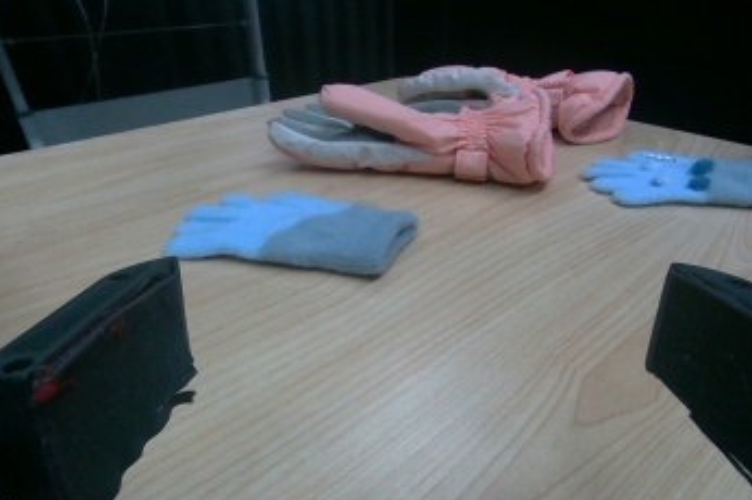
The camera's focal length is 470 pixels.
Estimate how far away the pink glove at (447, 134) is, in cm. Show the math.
Physical span ≈ 19.7 cm
Edge pixels: (268, 131), (550, 137)
Apparent span = √((550 - 268)² + (137 - 131)²) = 282 px
Distance = focal length · physical span / apparent span = 470 · 19.7 / 282 = 32.8 cm
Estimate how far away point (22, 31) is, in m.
1.31
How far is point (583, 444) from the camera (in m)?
0.15
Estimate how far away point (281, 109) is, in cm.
52.1
